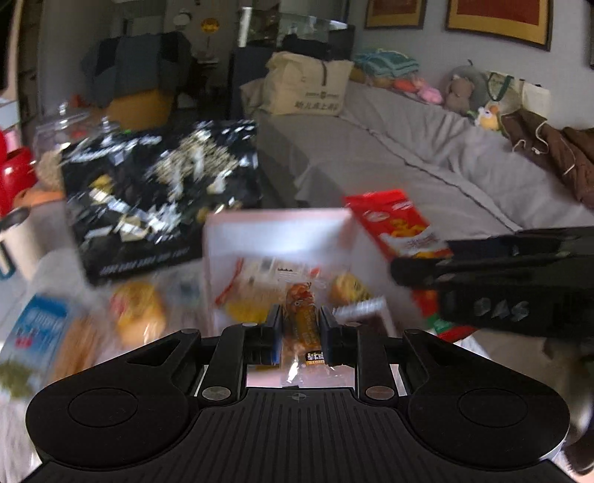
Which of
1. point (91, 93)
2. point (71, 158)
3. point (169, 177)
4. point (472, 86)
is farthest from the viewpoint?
point (91, 93)

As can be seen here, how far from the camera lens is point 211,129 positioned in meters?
0.28

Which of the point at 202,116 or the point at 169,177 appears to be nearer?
the point at 169,177

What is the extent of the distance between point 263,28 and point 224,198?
95.23 inches

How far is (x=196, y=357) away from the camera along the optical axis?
0.266ft

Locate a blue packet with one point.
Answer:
[37,334]

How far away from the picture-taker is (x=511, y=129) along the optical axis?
0.77m

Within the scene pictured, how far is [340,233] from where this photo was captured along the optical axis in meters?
0.37

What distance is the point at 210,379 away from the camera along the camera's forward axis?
0.210 ft

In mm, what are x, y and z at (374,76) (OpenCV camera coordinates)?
(469, -1042, 1442)

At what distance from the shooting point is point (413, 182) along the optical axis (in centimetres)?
89.0

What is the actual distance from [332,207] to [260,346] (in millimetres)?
817

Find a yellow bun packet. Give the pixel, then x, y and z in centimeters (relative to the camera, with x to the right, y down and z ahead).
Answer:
[139, 316], at (-13.8, 6.2, 20.9)

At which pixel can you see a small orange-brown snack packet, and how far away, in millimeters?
(303, 320), 133 millimeters

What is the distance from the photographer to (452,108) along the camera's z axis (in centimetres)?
106.1

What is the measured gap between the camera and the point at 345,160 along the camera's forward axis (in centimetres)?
102.7

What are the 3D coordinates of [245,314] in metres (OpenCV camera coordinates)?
(-0.047, 0.061, 0.239)

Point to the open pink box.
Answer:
(260, 227)

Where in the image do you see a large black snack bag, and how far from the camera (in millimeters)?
(160, 197), 272 millimeters

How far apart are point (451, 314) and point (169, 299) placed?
26.7 centimetres

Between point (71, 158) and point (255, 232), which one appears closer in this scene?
point (71, 158)

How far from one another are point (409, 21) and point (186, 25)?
13.254 ft
